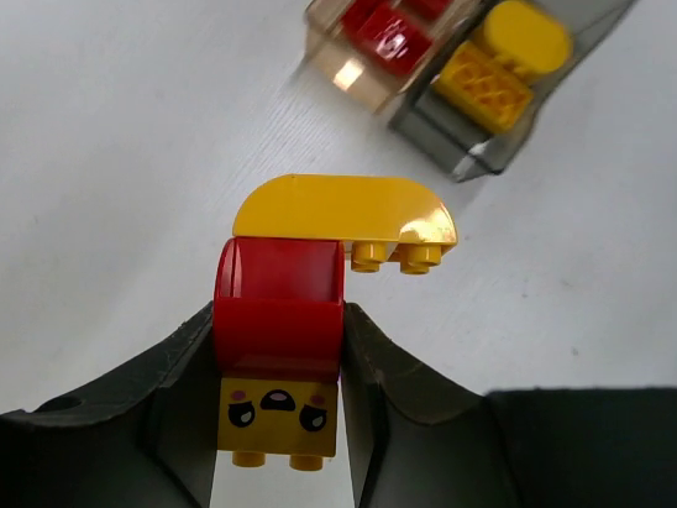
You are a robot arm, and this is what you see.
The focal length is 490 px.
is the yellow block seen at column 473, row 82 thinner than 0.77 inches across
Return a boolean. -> False
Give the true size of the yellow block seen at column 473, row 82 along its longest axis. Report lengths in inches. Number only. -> 2.5
